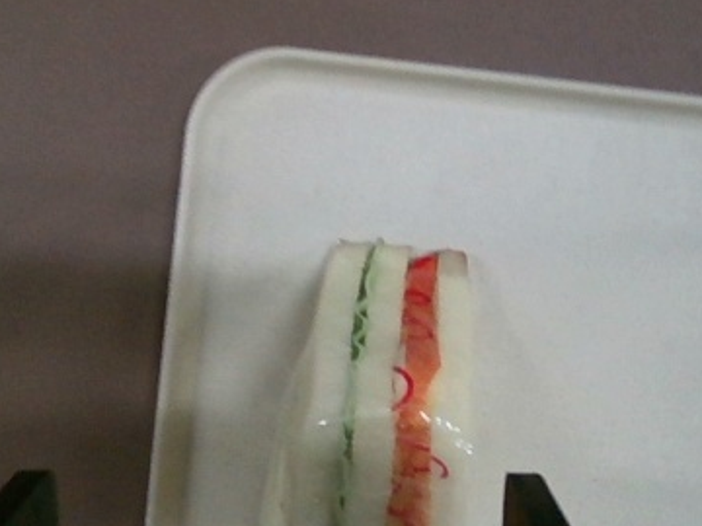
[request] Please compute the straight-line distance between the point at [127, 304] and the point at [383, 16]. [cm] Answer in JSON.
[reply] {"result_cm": 14.1}
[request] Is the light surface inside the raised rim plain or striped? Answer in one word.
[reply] Plain
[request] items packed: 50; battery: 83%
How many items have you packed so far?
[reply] I have packed 50 items so far.
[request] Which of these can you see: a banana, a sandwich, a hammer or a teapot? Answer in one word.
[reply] Sandwich
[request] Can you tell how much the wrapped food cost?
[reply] No, I can't tell its price from what I see.
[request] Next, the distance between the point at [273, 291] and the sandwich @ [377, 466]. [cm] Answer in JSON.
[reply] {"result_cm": 9.8}
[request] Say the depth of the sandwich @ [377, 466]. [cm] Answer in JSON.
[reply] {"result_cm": 19.6}
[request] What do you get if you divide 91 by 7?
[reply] Dividing 91 by 7 gives 13.
